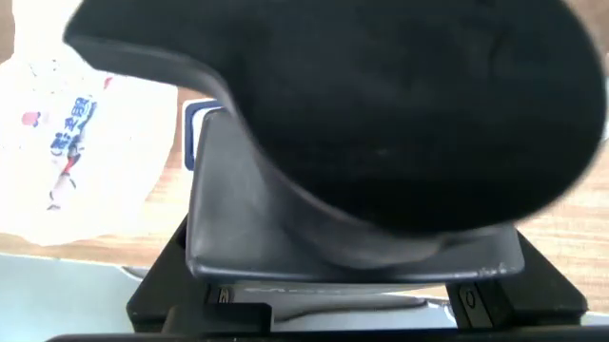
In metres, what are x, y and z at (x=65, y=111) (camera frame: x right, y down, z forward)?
(-0.366, -0.090, 0.477)

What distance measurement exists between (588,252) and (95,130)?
26.51 inches

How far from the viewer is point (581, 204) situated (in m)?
0.375

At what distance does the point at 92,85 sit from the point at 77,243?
249mm

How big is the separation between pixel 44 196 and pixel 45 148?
7.2cm

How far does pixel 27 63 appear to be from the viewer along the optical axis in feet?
1.414

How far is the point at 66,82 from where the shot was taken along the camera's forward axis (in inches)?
18.46

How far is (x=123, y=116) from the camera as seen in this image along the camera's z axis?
0.464 meters

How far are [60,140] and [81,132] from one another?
0.031m

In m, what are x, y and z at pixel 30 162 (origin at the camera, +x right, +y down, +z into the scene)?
(-0.379, -0.009, 0.431)

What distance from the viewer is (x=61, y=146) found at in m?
0.465

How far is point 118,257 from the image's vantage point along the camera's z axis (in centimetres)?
40.0

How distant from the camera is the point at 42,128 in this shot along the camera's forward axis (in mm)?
454

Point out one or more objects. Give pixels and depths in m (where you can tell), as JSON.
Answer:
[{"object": "bag", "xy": [66, 162], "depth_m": 0.460}, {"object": "scanner", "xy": [381, 123]}]

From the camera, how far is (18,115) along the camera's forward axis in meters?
0.432
